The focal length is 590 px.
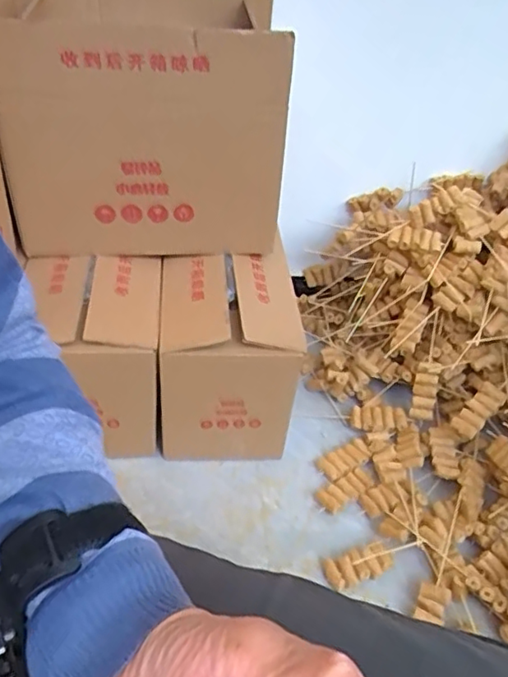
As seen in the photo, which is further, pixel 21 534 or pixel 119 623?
pixel 21 534

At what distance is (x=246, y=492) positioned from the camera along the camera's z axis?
920 mm

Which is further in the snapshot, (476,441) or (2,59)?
(476,441)

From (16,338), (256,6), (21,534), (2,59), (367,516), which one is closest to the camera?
(21,534)

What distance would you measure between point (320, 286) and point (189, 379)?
449 millimetres

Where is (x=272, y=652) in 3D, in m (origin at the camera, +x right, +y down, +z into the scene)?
(0.006, 0.103, 0.198)

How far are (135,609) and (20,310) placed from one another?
0.573ft

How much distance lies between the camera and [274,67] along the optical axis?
2.287ft

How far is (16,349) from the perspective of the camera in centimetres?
33.1

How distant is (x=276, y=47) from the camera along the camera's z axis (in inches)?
26.97

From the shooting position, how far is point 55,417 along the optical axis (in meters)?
0.314

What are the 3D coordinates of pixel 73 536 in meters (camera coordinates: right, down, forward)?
(-0.081, 0.088, 0.266)

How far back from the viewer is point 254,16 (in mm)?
795

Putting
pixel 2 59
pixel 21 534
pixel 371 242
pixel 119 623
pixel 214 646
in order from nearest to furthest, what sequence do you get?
1. pixel 214 646
2. pixel 119 623
3. pixel 21 534
4. pixel 2 59
5. pixel 371 242

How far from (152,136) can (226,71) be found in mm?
130

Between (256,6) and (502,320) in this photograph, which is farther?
(502,320)

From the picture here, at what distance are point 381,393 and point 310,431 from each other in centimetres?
13.8

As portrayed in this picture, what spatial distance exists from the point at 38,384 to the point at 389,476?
698 millimetres

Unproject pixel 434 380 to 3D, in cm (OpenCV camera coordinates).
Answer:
(29.4, 6.9, 96.4)

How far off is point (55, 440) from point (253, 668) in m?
0.157

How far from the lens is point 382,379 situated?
99.6cm

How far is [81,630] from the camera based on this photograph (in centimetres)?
24.2

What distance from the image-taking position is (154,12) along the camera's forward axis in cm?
74.2
